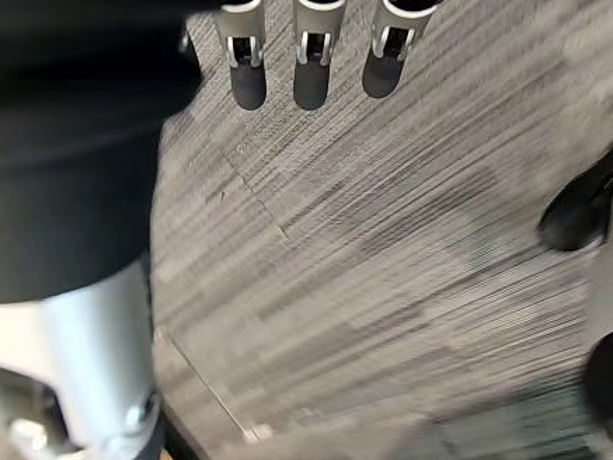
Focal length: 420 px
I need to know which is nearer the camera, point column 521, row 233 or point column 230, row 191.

point column 521, row 233

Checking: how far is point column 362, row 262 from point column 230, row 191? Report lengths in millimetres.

247

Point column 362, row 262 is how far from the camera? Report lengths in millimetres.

661

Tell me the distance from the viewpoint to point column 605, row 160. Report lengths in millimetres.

480

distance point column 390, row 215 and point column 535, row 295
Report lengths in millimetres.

212

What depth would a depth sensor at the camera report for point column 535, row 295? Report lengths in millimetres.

578

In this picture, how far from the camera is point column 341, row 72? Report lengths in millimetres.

555

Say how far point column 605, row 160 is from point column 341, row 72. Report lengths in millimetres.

321

